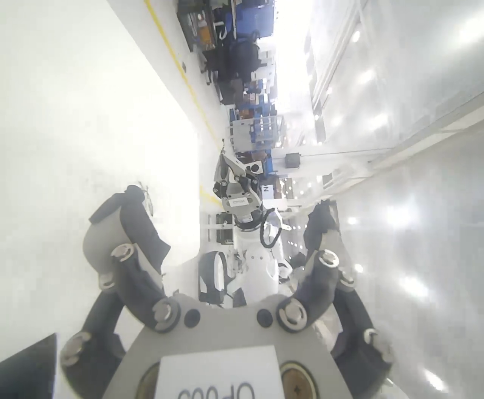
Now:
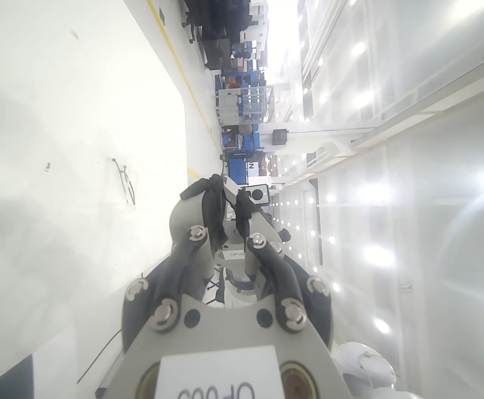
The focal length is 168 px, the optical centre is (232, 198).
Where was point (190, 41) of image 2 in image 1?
[207, 84]
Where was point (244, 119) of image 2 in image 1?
[256, 145]
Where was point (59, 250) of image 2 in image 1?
hidden
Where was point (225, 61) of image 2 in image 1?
[238, 96]
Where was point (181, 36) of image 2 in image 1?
[200, 80]
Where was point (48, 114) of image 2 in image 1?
[99, 150]
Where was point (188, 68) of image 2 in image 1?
[206, 105]
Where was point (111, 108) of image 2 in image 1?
[140, 143]
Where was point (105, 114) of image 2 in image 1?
[136, 148]
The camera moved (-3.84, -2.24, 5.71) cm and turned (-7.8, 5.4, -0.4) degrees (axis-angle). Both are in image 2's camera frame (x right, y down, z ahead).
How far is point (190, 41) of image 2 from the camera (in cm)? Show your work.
In image 1: (207, 84)
Lens distortion: small
With the camera's turn undone = (207, 84) rotated by (7.8, -5.4, 0.4) degrees = (188, 44)
Parallax in y = 44 - 41 = 3 px, too small to triangulate
Depth ≈ 298.0 cm
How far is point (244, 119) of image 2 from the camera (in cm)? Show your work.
In image 1: (256, 145)
Lens distortion: small
With the camera's turn undone = (256, 145) rotated by (7.8, -5.4, 0.4) degrees = (241, 119)
Parallax in x = 241 - 244 = -3 px, too small to triangulate
Depth ≈ 539.0 cm
